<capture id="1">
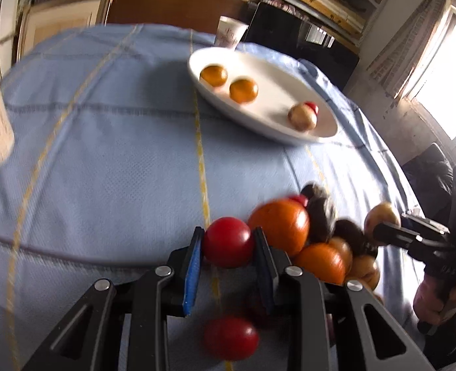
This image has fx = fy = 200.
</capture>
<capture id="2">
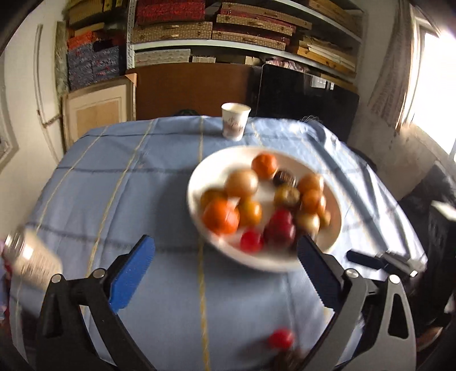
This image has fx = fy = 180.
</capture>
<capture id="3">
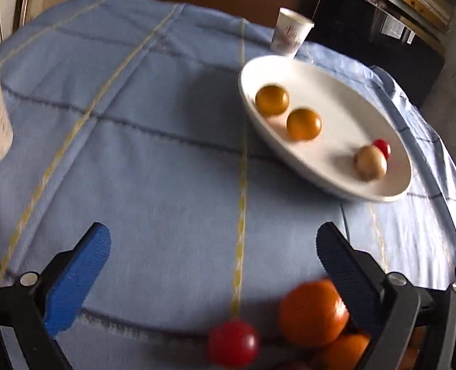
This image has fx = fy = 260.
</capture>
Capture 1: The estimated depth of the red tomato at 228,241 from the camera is 4.2 inches.
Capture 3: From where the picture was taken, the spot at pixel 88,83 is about 9.5 inches away.
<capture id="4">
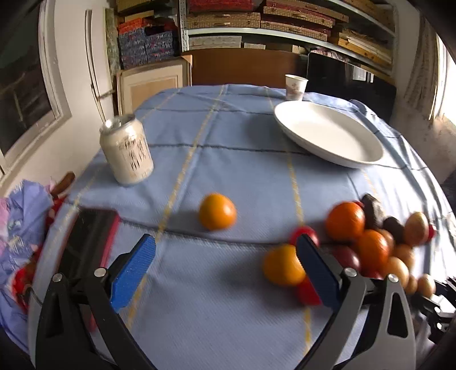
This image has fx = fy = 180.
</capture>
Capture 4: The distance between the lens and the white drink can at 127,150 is 7.6 inches.
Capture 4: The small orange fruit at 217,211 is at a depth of 6.6 inches.
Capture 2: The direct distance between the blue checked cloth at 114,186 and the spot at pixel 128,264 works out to 10.5 inches.
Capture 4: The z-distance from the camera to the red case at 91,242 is 6.2 inches.
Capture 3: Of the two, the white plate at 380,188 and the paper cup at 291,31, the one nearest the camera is the white plate.
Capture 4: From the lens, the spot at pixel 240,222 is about 7.6 inches away.
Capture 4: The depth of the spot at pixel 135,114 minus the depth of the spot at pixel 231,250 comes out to 8.9 inches.
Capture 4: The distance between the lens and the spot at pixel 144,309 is 4.8 inches.
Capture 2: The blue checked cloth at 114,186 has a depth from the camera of 11.2 inches.
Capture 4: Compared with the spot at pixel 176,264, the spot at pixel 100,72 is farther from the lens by 28.6 inches.
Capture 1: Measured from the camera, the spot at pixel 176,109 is 8.8 inches away.
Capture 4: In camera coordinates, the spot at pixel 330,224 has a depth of 6.3 inches.
